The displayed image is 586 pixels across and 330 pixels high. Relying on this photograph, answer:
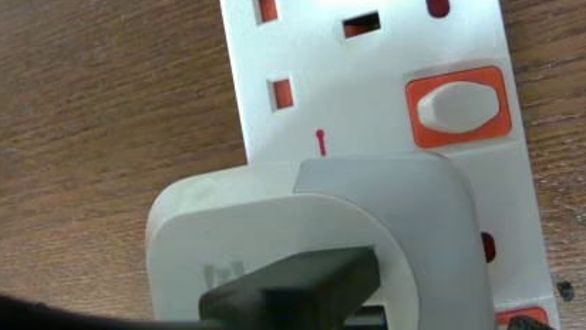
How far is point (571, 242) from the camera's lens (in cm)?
12.4

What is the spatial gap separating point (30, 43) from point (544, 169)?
196mm

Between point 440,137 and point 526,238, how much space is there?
31mm

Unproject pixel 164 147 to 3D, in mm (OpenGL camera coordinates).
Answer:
(-47, 6, -169)

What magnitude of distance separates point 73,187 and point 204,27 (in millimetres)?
84

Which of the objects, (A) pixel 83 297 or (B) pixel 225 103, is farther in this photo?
(A) pixel 83 297

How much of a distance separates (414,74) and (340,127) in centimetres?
2.2

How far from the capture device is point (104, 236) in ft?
0.588

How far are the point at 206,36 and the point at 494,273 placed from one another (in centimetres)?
11.8

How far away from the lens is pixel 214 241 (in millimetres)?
92

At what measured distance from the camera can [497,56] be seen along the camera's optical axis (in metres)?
0.109

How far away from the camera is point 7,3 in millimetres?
194

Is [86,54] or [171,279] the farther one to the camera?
[86,54]

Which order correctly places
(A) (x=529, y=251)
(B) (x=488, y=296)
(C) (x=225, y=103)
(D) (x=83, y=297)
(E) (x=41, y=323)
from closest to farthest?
(E) (x=41, y=323)
(B) (x=488, y=296)
(A) (x=529, y=251)
(C) (x=225, y=103)
(D) (x=83, y=297)

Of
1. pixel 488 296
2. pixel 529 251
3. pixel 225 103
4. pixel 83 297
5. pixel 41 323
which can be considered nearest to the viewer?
pixel 41 323

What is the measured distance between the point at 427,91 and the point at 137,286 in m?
0.128

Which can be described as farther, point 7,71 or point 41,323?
point 7,71

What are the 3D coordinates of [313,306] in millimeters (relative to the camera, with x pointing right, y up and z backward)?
(2, -15, -51)

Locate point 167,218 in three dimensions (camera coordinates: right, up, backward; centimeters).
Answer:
(-2.7, -1.1, -9.7)

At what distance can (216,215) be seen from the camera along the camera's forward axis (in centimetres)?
9.2

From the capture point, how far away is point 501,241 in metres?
0.108

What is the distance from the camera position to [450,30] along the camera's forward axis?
4.34 inches

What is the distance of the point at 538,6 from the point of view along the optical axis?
0.411 ft
